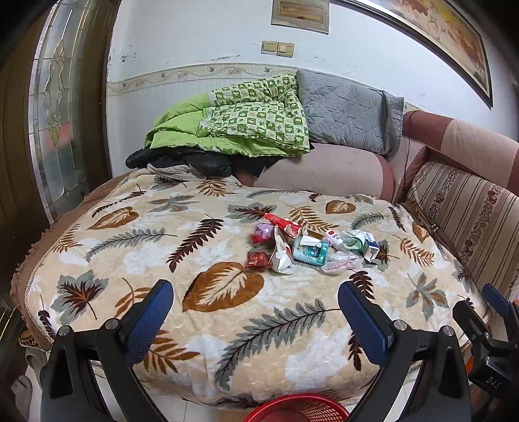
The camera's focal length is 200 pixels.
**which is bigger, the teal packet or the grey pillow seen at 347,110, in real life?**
The grey pillow.

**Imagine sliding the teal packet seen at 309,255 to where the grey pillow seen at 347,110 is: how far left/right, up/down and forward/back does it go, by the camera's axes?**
Right: 0.326 m, then up: 0.625 m, then forward: 0.355 m.

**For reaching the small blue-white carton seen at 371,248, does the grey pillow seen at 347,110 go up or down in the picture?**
Down.

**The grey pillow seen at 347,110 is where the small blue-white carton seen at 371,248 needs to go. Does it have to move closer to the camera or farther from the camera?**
Farther.

